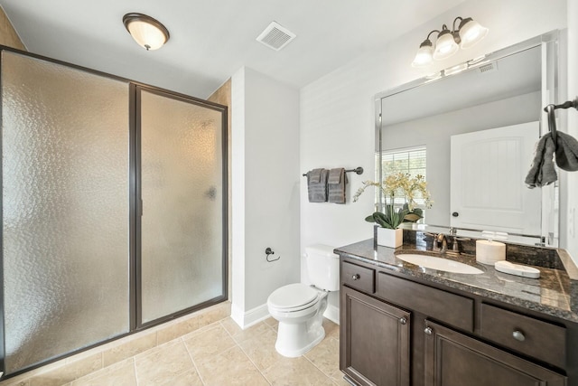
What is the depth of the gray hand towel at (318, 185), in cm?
219.9
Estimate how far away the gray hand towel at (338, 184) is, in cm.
204.1
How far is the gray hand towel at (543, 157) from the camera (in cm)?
90.6
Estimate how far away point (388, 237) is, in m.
1.528
